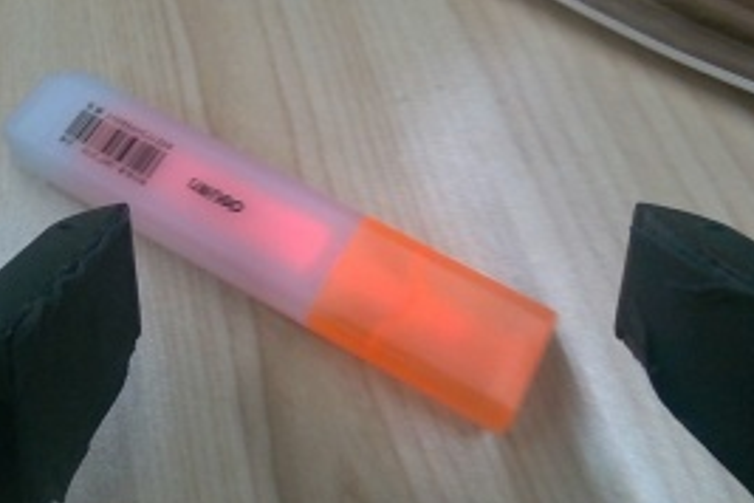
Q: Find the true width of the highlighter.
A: 2.4 cm or so.
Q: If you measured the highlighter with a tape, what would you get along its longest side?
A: around 12.2 cm
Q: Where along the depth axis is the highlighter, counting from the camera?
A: Around 11.7 cm.
